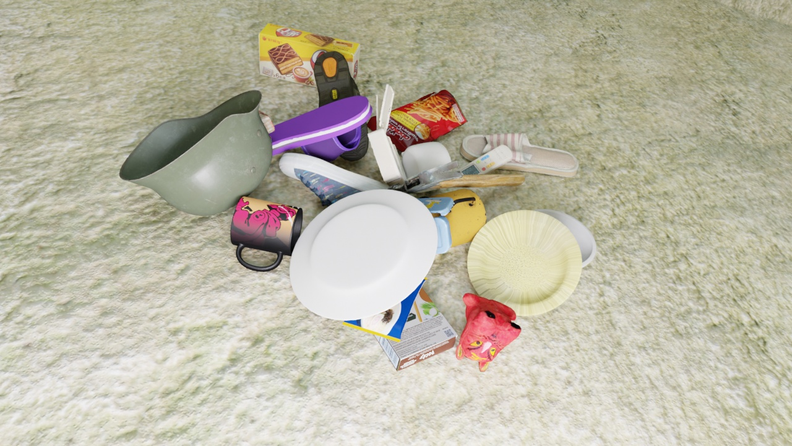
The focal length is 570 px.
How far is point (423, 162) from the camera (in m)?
1.085
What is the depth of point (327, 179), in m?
1.009
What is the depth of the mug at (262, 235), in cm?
92.9
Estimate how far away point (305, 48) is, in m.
1.318
